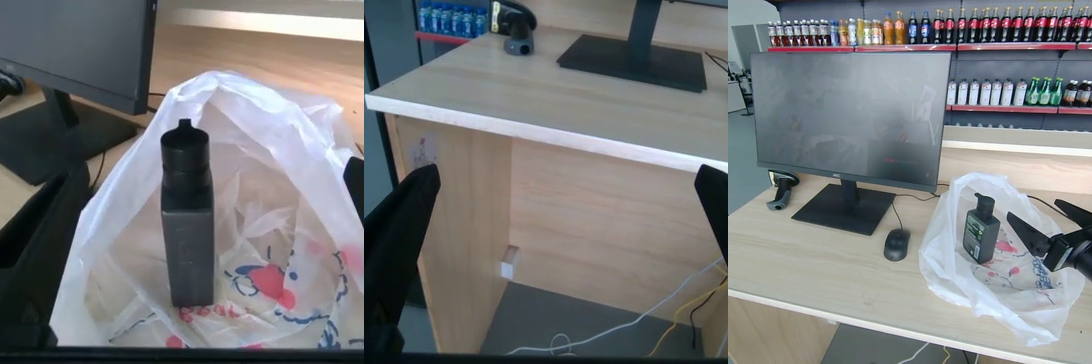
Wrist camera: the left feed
Could a parallel gripper set to 1.7cm close around the dark pump bottle at pixel (187, 222)? -> no
In the real world, how long is the dark pump bottle at pixel (187, 222)? Report lengths in cm. Reply in plain English. -> I make the dark pump bottle at pixel (187, 222) about 14.1cm.
Distance from the open translucent shopping bag at pixel (278, 152) to the dark pump bottle at pixel (187, 222)? Report lengths in cm. Reply in plain English. -> That's roughly 12.0cm.
Depth-wise, which is further back, the open translucent shopping bag at pixel (278, 152) or the dark pump bottle at pixel (187, 222)? Reply in plain English. -> The open translucent shopping bag is the more distant one.
